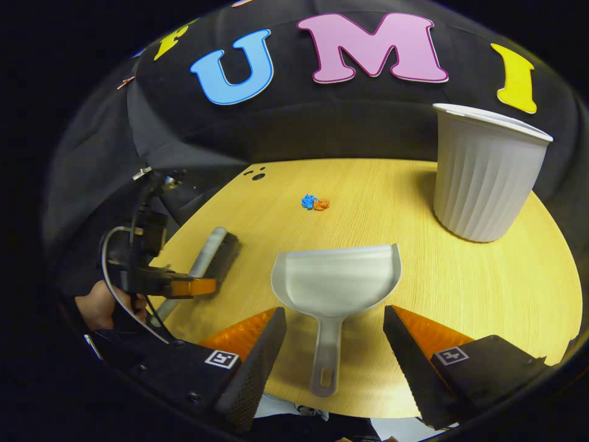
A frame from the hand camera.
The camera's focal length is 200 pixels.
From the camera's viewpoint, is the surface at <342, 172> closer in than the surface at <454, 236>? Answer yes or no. no
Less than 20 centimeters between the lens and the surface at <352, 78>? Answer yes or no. no
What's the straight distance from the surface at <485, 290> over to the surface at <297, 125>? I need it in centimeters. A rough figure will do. 68 centimeters
